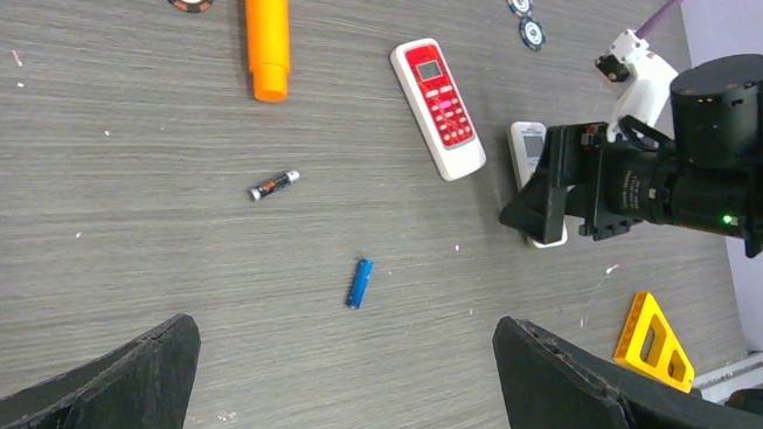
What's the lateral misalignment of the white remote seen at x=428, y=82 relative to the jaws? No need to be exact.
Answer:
0.06 m to the right
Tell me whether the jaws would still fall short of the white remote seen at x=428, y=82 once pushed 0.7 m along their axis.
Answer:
No
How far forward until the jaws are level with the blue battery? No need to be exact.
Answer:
0.19 m
